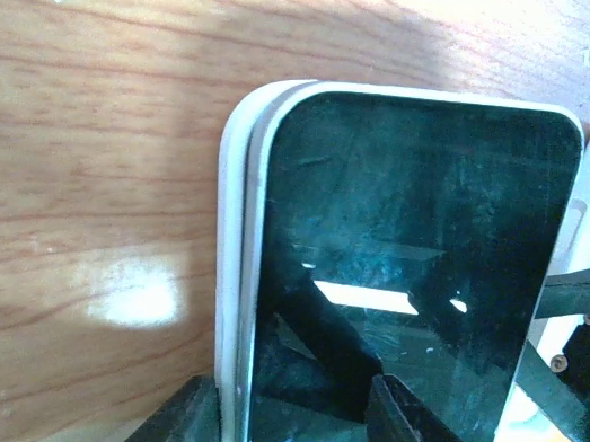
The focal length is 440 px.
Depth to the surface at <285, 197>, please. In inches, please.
3.0 in
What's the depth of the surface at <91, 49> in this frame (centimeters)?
6.8 cm
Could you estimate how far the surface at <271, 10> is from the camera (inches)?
3.4 in
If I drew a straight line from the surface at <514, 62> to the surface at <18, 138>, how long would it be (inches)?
5.7 in
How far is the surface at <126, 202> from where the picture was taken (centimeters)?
7.6 cm
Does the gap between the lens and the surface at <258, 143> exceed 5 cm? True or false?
true
